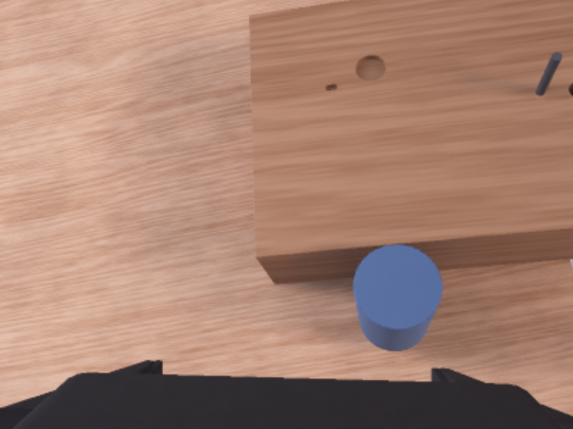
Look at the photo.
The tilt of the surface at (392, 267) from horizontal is 0°.
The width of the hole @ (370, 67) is 19 mm.
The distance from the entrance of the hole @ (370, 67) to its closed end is 5 mm.
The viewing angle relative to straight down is 24°.
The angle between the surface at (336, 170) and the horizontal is 0°.
